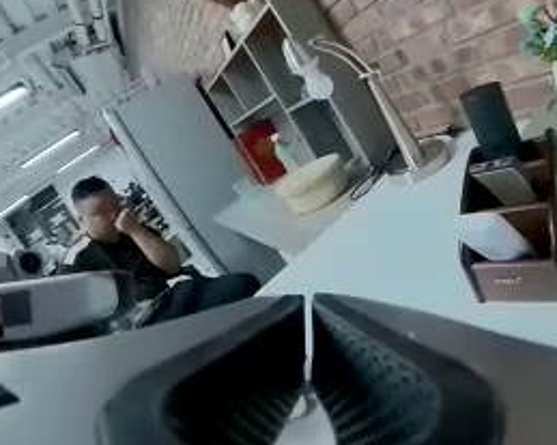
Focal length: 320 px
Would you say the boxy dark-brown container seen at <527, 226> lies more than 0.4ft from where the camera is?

yes

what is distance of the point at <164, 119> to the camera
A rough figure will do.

~6ft

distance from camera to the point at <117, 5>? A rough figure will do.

~8ft

